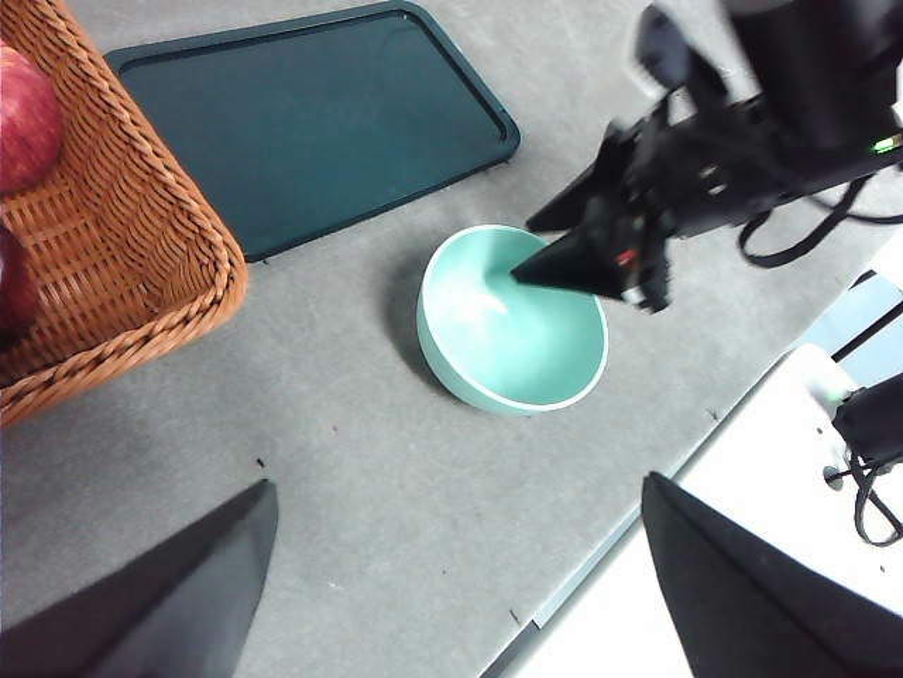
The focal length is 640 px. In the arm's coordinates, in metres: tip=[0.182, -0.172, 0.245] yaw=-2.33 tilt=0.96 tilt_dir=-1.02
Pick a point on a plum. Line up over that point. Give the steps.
Plum: at (11, 283)
Spot straight below the gripper: (302, 644)
Offset right in the image: about -0.143 m
Offset up in the image: about 0.118 m
Image right, in the arm's axes = (cos(yaw), sin(yaw)) = (cos(-2.33), sin(-2.33)) = (-0.688, -0.725)
Image up, in the arm's axes = (-sin(yaw), cos(yaw)) = (0.725, -0.688)
Move = offset right * image right + offset up * image up = -0.143 * (-0.688, -0.725) + 0.118 * (0.725, -0.688) = (0.184, 0.022) m
Goal = tip + move = (0.182, -0.172) + (0.184, 0.022) = (0.366, -0.150) m
Distance to move = sqrt(0.184^2 + 0.022^2) = 0.185 m
Already lined up (within 0.02 m)? 0.185 >= 0.02, so no
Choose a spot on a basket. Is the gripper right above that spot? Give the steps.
Basket: at (114, 270)
Spot straight below the gripper: (302, 644)
Offset right in the image: about -0.122 m
Offset up in the image: about 0.171 m
Image right, in the arm's axes = (cos(yaw), sin(yaw)) = (cos(-2.33), sin(-2.33)) = (-0.688, -0.725)
Image up, in the arm's axes = (-sin(yaw), cos(yaw)) = (0.725, -0.688)
Move = offset right * image right + offset up * image up = -0.122 * (-0.688, -0.725) + 0.171 * (0.725, -0.688) = (0.208, -0.029) m
Goal = tip + move = (0.182, -0.172) + (0.208, -0.029) = (0.390, -0.201) m
Distance to move = sqrt(0.208^2 + (-0.029)^2) = 0.210 m
Lined up (within 0.02 m)? 0.210 >= 0.02, so no
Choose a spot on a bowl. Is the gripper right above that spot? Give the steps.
Bowl: at (487, 341)
Spot straight below the gripper: (302, 644)
Offset right in the image: about 0.096 m
Offset up in the image: about 0.184 m
Image right, in the arm's axes = (cos(yaw), sin(yaw)) = (cos(-2.33), sin(-2.33)) = (-0.688, -0.725)
Image up, in the arm's axes = (-sin(yaw), cos(yaw)) = (0.725, -0.688)
Move = offset right * image right + offset up * image up = 0.096 * (-0.688, -0.725) + 0.184 * (0.725, -0.688) = (0.067, -0.196) m
Goal = tip + move = (0.182, -0.172) + (0.067, -0.196) = (0.249, -0.368) m
Distance to move = sqrt(0.067^2 + (-0.196)^2) = 0.207 m
Lined up (within 0.02 m)? 0.207 >= 0.02, so no
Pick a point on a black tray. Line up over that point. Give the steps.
Black tray: at (312, 119)
Spot straight below the gripper: (302, 644)
Offset right in the image: about -0.038 m
Offset up in the image: about 0.323 m
Image right, in the arm's axes = (cos(yaw), sin(yaw)) = (cos(-2.33), sin(-2.33)) = (-0.688, -0.725)
Image up, in the arm's axes = (-sin(yaw), cos(yaw)) = (0.725, -0.688)
Move = offset right * image right + offset up * image up = -0.038 * (-0.688, -0.725) + 0.323 * (0.725, -0.688) = (0.260, -0.195) m
Goal = tip + move = (0.182, -0.172) + (0.260, -0.195) = (0.442, -0.367) m
Distance to move = sqrt(0.260^2 + (-0.195)^2) = 0.325 m
Already lined up (within 0.02 m)? 0.325 >= 0.02, so no
